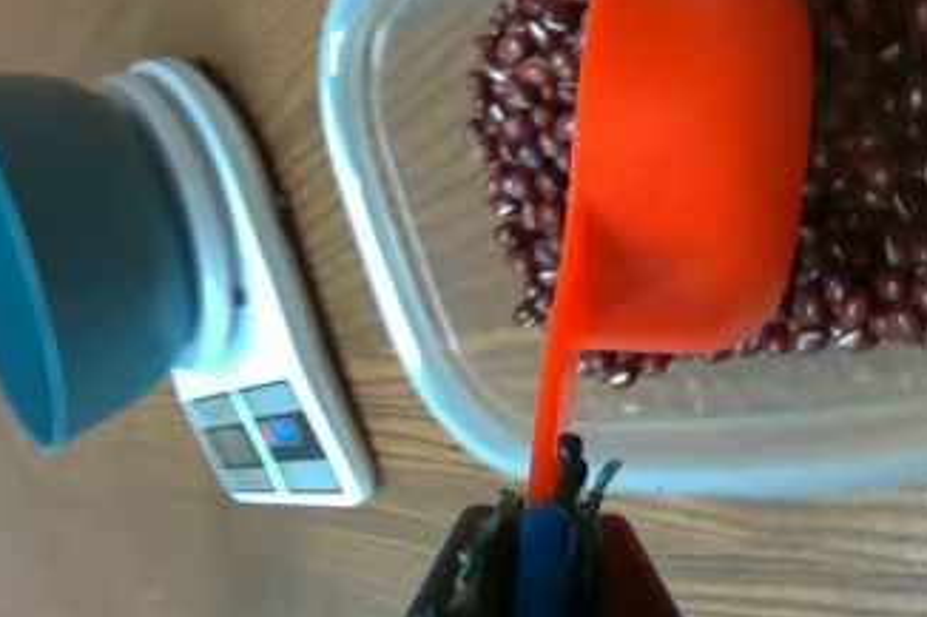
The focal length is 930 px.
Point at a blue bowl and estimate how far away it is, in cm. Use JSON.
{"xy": [52, 194], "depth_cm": 33.6}
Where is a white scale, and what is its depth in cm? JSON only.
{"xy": [260, 393], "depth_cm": 41.8}
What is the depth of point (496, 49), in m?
0.211
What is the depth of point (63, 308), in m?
0.335
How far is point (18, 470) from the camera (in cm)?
106.1
